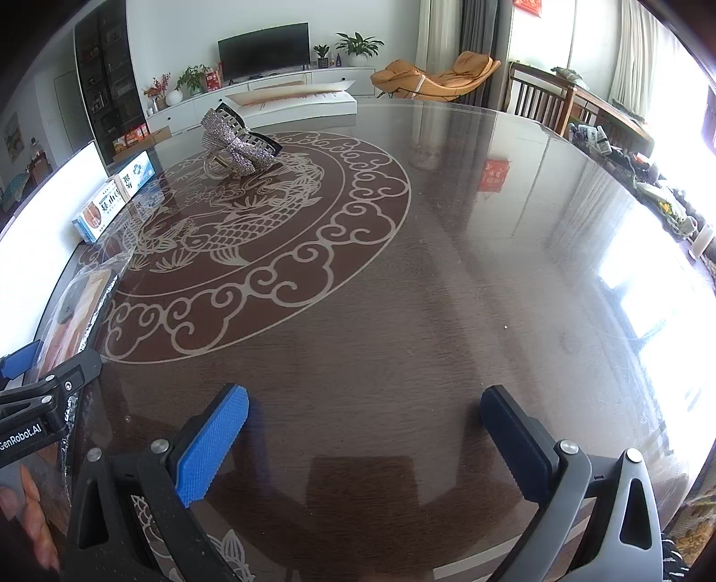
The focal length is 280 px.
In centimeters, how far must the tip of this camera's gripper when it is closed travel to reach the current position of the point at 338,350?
2.1

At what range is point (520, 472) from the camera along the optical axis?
6.9 centimetres

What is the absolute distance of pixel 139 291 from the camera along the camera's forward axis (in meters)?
0.158

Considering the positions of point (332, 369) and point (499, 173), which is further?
point (499, 173)

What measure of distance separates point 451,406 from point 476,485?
40 millimetres

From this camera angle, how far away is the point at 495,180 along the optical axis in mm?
242

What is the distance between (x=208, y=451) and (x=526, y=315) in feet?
0.570

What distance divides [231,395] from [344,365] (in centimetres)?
5.5

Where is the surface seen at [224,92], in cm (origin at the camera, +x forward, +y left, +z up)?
(177.8, 130.2, 205.2)

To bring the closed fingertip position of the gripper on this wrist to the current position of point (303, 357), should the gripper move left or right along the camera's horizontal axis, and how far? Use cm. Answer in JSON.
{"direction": "left", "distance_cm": 3.0}

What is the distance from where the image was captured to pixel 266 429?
0.364 feet

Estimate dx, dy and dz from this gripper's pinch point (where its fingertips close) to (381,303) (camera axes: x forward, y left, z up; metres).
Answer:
(0.021, -0.009, 0.039)

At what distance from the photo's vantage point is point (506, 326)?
5.58 inches

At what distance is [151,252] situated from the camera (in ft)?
0.598

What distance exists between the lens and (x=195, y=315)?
0.146m

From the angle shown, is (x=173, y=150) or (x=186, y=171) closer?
(x=186, y=171)

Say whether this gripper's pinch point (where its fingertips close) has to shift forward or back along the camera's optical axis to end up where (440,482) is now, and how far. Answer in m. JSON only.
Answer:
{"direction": "back", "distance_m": 0.032}

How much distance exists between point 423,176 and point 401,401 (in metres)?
0.208

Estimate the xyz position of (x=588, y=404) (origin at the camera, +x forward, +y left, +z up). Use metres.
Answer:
(0.111, -0.130, -0.055)

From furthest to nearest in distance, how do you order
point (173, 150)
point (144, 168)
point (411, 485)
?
point (173, 150), point (144, 168), point (411, 485)

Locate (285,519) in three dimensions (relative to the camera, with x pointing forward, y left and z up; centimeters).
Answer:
(8.7, 3.2, -8.9)

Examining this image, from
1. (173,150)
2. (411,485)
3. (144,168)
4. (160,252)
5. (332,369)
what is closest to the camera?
(411,485)

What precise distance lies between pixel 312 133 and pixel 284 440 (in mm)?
358

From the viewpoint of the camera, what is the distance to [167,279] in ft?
0.538

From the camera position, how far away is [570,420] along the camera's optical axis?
10.7cm

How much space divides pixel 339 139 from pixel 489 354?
29.6 centimetres

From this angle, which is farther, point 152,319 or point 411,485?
point 152,319
